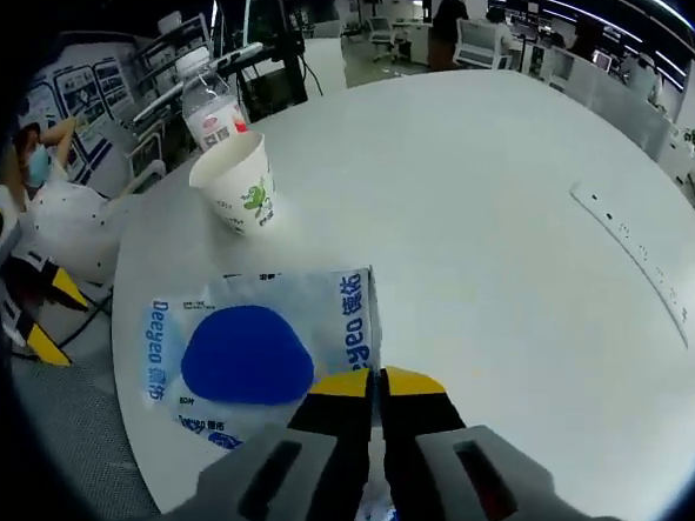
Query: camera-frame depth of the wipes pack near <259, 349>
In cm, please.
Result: From the lens, the wipes pack near <259, 349> is about 15.7 centimetres away.
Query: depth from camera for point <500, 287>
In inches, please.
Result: Relative to the camera, point <500, 287> sits at a depth of 6.4 inches.
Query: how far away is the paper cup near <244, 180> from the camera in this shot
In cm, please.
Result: The paper cup near <244, 180> sits 17.2 centimetres from the camera.
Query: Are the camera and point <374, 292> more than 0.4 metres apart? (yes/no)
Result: No.
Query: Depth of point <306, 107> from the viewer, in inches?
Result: The estimated depth of point <306, 107> from the camera is 15.7 inches.
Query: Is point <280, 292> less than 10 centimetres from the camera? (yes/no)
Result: No.
